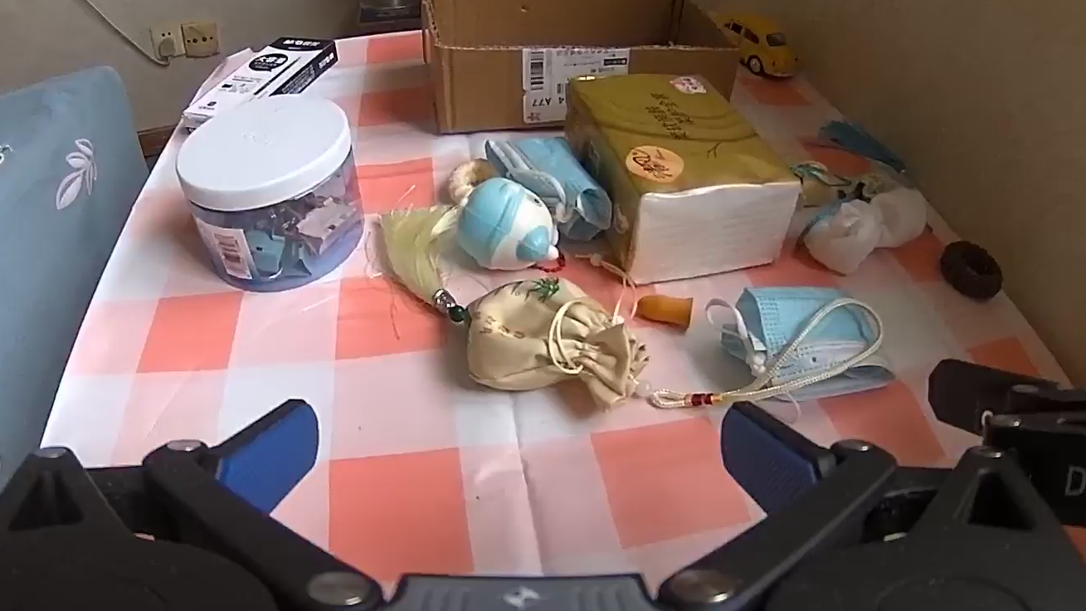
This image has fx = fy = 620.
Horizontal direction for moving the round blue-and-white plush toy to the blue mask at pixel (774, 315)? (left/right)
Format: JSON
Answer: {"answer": "right"}
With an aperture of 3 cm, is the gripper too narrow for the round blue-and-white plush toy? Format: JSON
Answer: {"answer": true}
